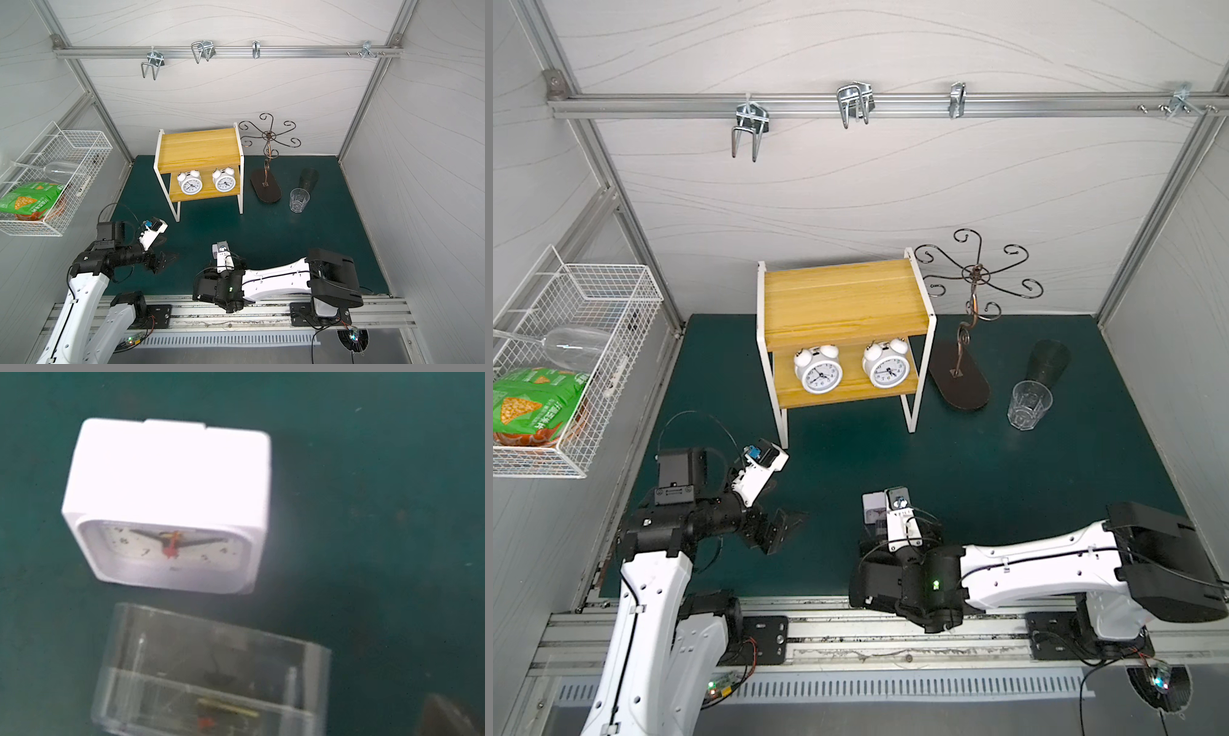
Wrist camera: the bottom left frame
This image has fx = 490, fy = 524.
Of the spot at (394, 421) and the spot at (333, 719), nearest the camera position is the spot at (333, 719).
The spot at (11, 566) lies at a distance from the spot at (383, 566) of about 15 centimeters.
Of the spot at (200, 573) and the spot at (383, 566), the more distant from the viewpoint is the spot at (383, 566).
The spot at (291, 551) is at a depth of 21 centimeters.
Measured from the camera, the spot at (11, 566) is 19 centimeters away.
